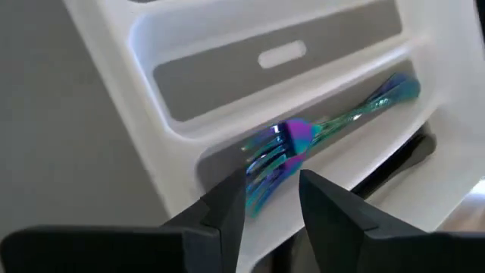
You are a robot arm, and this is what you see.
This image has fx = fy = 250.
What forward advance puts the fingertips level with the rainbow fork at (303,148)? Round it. 6 centimeters
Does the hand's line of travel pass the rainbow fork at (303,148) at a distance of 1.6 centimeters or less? no
